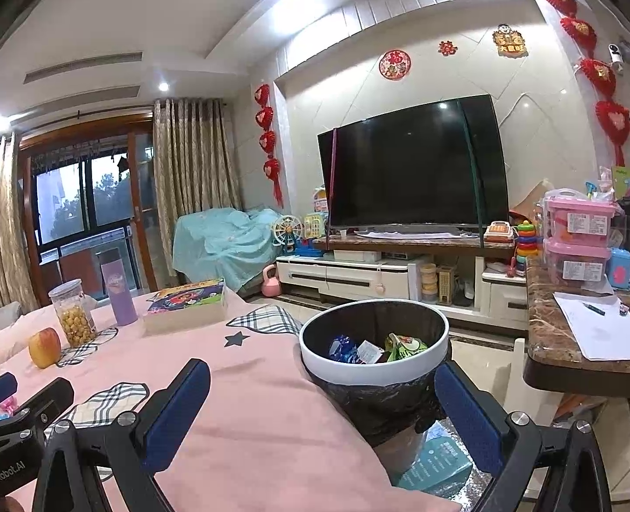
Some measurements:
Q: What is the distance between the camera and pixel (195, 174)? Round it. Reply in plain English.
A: The camera sees pixel (195, 174) at a depth of 2.69m.
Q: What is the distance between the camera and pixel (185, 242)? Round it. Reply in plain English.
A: The camera sees pixel (185, 242) at a depth of 2.35m.
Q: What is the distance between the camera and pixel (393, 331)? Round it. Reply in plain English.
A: The camera sees pixel (393, 331) at a depth of 0.43m.
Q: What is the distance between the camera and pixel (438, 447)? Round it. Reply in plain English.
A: The camera sees pixel (438, 447) at a depth of 0.34m.
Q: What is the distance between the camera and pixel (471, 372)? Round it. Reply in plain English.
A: The camera sees pixel (471, 372) at a depth of 0.87m.
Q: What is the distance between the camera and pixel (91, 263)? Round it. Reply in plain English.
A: The camera sees pixel (91, 263) at a depth of 2.95m.
